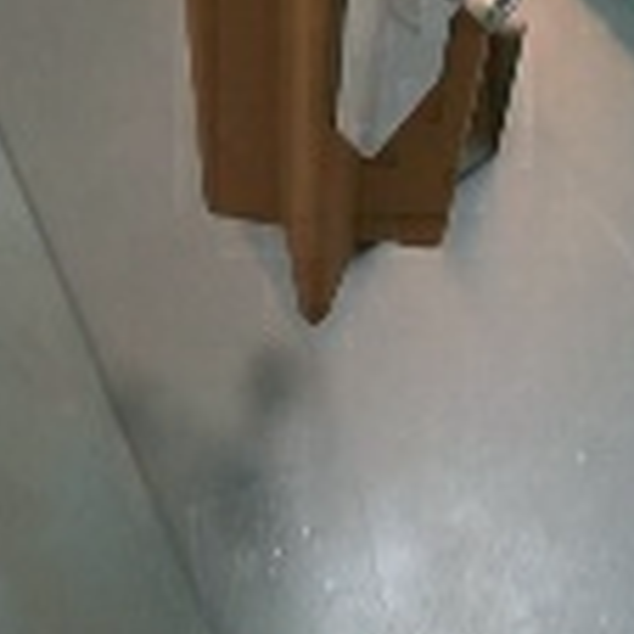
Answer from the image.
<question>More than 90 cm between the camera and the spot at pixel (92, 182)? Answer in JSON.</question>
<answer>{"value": false}</answer>
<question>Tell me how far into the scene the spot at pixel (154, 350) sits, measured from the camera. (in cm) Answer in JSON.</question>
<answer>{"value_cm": 42}</answer>
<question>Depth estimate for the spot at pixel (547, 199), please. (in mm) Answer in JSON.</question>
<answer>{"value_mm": 461}</answer>
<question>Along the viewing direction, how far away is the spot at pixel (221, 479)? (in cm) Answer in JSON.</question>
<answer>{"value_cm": 40}</answer>
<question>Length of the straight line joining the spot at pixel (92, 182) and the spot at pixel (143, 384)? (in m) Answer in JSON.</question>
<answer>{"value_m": 0.10}</answer>
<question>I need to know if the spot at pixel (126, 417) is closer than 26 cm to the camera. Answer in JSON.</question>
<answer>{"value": false}</answer>
